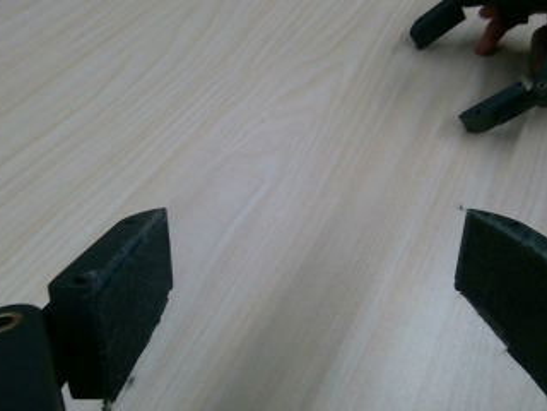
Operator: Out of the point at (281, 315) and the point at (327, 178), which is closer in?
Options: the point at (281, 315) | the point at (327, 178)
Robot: the point at (281, 315)
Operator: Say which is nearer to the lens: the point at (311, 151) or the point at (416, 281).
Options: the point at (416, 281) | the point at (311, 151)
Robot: the point at (416, 281)
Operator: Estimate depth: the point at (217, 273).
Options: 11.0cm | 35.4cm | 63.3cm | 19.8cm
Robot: 19.8cm
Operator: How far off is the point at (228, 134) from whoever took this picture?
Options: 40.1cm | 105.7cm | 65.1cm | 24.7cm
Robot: 24.7cm
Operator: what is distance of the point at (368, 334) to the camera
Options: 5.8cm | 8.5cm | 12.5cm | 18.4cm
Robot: 18.4cm
